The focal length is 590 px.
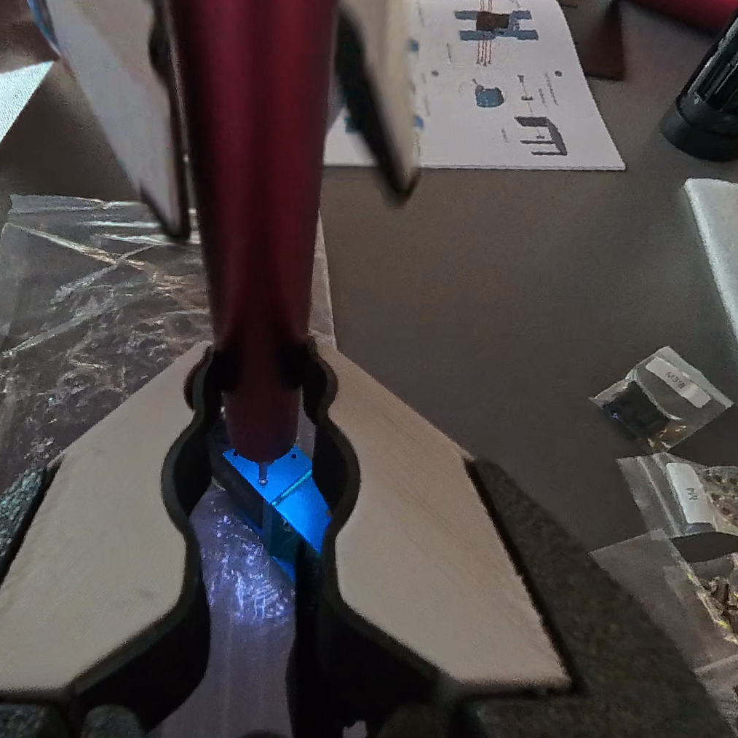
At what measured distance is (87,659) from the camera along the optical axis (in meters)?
0.06

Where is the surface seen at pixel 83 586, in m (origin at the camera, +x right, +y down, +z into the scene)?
(-0.036, 0.027, 0.067)

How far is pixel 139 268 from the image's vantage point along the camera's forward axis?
308 mm

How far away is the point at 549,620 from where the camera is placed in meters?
0.07

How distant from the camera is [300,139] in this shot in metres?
0.08

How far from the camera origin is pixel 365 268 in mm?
335

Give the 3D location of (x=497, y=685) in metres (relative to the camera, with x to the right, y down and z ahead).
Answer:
(0.013, 0.034, 0.064)

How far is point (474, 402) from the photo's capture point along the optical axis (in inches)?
11.64

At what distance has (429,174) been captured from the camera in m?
0.39

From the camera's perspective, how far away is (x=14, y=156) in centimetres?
34.1

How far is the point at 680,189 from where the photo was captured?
1.360ft

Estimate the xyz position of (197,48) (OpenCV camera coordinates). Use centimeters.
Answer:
(-2.0, -3.6, 6.6)
